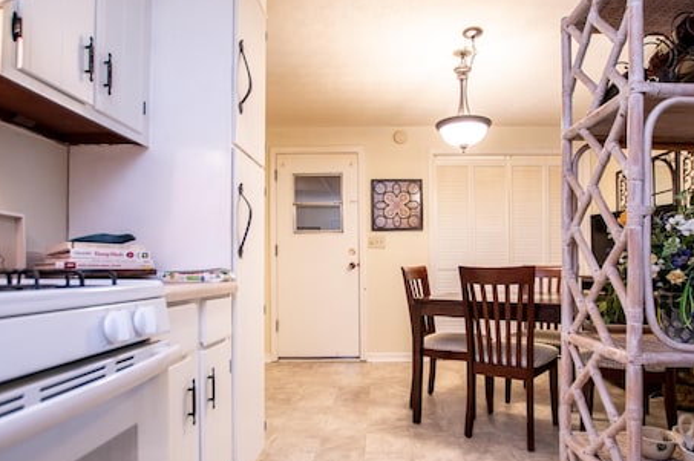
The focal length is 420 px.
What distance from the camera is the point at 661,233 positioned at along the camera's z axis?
1114 millimetres

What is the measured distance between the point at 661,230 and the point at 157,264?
172 cm

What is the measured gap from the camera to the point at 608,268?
1039 millimetres

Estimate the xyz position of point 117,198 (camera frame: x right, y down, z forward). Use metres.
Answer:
(-0.88, -0.12, 1.71)

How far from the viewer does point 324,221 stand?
4.38m

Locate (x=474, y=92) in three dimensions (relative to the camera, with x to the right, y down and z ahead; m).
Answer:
(1.08, -1.15, 3.52)

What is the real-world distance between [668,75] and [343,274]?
3431 mm

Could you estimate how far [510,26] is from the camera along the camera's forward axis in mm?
2534

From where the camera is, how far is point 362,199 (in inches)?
170

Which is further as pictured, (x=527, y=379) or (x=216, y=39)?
(x=527, y=379)

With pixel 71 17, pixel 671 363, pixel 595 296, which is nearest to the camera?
pixel 671 363

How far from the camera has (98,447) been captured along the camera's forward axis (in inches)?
30.4

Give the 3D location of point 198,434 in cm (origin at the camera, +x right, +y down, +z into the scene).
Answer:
(-47, 65, 133)

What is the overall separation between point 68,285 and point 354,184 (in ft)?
12.0

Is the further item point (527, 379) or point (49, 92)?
point (527, 379)

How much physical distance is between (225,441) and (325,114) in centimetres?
318

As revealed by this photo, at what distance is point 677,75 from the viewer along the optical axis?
3.69 ft

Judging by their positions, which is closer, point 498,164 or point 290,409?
point 290,409

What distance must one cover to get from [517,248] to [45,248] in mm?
3867

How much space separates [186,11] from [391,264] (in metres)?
3.01

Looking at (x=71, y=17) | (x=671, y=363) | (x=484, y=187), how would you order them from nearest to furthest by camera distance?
(x=671, y=363) < (x=71, y=17) < (x=484, y=187)

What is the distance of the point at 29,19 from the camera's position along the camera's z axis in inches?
46.6

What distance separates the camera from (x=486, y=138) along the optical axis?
14.2 ft
